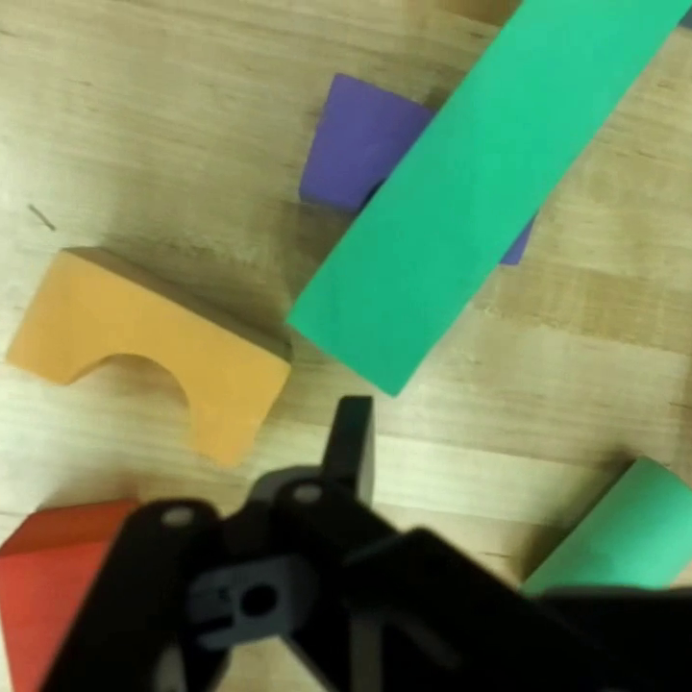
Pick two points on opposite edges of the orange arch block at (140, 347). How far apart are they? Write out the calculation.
True size ≈ 7.4 cm
Edges: (35, 296), (270, 410)
Size in the image = √((270 - 35)² + (410 - 296)²) = 261 px
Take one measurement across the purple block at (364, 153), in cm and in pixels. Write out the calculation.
True size ≈ 3.8 cm
Edges: (345, 212), (385, 91)
Size in the image = √((385 - 345)² + (212 - 91)²) = 127 px
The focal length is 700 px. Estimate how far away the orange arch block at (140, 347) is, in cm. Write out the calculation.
Depth = focal length · true size / size in the image = 700 · 7.4 / 261 = 19.8 cm
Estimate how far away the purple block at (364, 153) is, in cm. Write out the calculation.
Depth = focal length · true size / size in the image = 700 · 3.8 / 127 = 20.9 cm
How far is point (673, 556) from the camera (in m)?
0.256
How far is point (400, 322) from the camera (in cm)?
18.4
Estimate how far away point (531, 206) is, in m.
0.183
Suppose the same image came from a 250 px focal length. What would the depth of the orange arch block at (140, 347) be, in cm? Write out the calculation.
Depth = focal length · true size / size in the image = 250 · 7.4 / 261 = 7.1 cm
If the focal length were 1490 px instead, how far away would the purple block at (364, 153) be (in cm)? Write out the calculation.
Depth = focal length · true size / size in the image = 1490 · 3.8 / 127 = 44.6 cm
